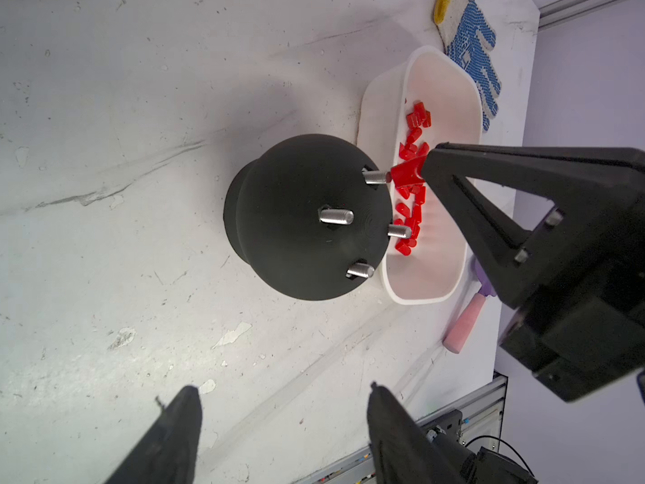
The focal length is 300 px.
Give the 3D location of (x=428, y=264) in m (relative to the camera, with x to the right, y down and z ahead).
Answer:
(0.137, 0.026, 0.421)

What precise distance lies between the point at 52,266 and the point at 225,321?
13.3 cm

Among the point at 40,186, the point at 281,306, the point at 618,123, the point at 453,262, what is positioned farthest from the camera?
the point at 618,123

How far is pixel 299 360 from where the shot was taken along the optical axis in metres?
0.327

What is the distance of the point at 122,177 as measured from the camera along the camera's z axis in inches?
7.83

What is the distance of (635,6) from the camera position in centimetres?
59.2

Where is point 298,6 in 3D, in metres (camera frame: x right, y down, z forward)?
(-0.023, -0.207, 0.277)

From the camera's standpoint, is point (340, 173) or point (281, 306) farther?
point (281, 306)

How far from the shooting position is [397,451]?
77mm

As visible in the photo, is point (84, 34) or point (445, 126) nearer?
point (84, 34)

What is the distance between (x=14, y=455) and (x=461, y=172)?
311 mm

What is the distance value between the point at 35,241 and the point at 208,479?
0.777ft

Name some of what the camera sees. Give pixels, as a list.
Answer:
- sleeve (406, 174)

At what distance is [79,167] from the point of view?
182 mm

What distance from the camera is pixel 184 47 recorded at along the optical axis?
21.6cm

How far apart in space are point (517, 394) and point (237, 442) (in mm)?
679

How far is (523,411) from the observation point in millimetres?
721

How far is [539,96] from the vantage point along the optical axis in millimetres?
688
